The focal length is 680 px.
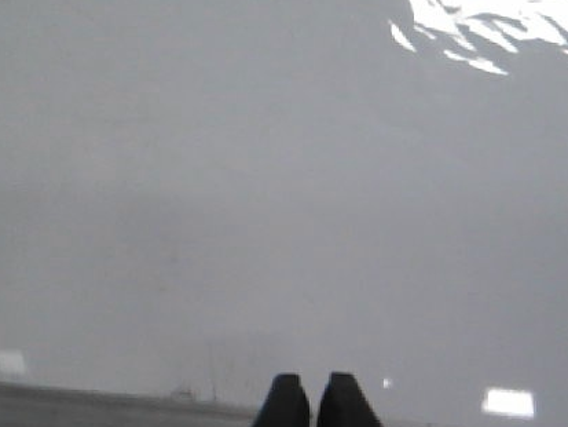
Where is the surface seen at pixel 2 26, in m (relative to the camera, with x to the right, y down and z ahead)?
(-0.076, -0.051, 0.191)

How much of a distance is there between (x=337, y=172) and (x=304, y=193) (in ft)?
0.034

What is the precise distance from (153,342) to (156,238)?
27 mm

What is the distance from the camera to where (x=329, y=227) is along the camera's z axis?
6.93 inches

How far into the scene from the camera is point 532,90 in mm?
175

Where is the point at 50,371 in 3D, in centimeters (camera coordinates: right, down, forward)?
(-6.1, 4.1, 17.9)

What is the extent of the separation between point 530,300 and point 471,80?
5.9 cm

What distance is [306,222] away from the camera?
177 mm

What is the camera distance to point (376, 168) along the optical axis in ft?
0.580

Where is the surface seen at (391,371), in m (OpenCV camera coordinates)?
(0.027, 0.040, 0.169)

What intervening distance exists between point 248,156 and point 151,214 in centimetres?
3.0

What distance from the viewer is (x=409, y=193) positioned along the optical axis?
0.573 feet

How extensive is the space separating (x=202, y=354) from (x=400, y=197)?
0.214ft

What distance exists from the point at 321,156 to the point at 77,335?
0.079 meters

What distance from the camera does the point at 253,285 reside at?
0.578 ft

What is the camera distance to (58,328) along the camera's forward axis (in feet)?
0.590

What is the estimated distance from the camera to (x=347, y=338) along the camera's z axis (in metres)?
0.172

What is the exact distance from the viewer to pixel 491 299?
0.169 metres
